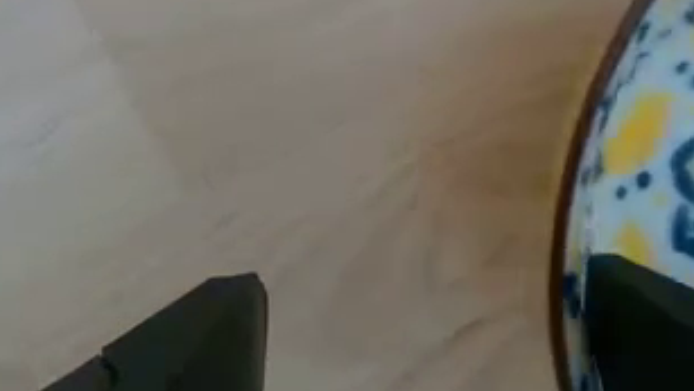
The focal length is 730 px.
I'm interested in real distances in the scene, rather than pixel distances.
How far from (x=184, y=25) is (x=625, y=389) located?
3.65 inches

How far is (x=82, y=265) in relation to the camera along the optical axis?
13.4cm

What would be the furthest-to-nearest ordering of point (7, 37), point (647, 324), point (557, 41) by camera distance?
1. point (557, 41)
2. point (7, 37)
3. point (647, 324)

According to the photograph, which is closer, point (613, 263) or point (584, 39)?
point (613, 263)

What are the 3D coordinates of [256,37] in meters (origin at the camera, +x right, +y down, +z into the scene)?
(-0.017, -0.029, 0.134)

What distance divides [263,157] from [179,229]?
2.0 centimetres

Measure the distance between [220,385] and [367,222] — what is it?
0.066m

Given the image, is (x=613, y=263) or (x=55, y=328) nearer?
(x=613, y=263)

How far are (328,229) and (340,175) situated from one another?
11 millimetres

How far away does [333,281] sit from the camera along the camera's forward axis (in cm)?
14.4

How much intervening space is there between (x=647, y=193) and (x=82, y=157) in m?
0.099

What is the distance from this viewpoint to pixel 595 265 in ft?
0.337

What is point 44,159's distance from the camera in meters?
0.129

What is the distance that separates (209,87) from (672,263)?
87 mm

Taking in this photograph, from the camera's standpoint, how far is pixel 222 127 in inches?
5.32

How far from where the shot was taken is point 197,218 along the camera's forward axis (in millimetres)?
137

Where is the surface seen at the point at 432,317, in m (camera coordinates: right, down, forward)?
(0.017, 0.025, 0.150)

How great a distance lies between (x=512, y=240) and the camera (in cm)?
15.1

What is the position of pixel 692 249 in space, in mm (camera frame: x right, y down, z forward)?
(60, 9, 127)

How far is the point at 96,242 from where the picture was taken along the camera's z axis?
0.134 meters

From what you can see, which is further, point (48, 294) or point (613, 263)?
point (48, 294)

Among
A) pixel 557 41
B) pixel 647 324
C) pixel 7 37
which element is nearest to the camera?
pixel 647 324

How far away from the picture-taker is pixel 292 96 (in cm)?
13.7
